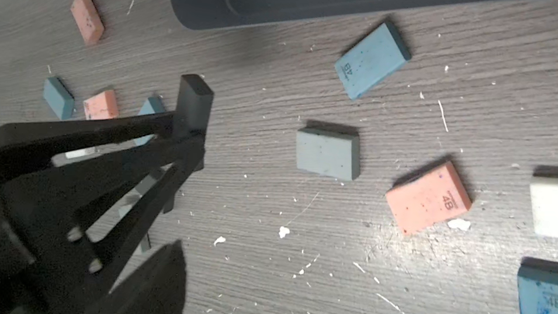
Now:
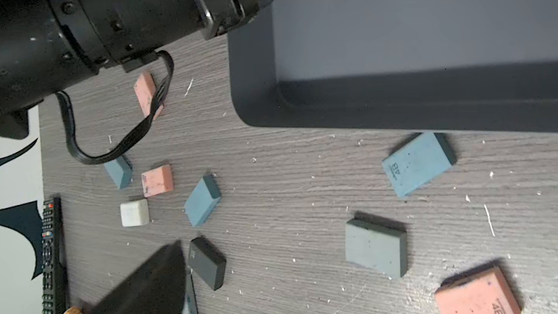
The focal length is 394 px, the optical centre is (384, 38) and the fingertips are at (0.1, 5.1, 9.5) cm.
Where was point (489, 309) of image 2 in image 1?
[440, 202]
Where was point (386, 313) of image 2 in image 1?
[338, 219]
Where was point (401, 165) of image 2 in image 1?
[353, 64]
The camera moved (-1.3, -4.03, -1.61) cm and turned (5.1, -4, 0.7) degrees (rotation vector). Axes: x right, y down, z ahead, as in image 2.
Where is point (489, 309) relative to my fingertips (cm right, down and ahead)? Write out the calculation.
In image 1: (440, 202)
Lens distortion: small, but non-square pixels can throw off triangulation
Depth by eye: about 22.2 cm
Right of the camera: about 6.0 cm
Down from the camera: about 14.3 cm
From the fingertips = (right, down, depth) - fingertips = (6.0, 14.3, 22.2) - (0.1, 5.1, 9.5) = (5.9, 9.2, 12.7) cm
Between the fingers? no
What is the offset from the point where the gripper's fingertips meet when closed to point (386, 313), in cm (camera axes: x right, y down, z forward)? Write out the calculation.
In image 1: (338, 219)
Lens distortion: small, but non-square pixels can throw off triangulation
Depth by eye: about 27.3 cm
Right of the camera: about 0.2 cm
Down from the camera: about 17.8 cm
From the fingertips = (right, down, depth) - fingertips = (0.2, 17.8, 27.3) - (0.1, 5.1, 9.5) = (0.1, 12.7, 17.8) cm
Between the fingers? no
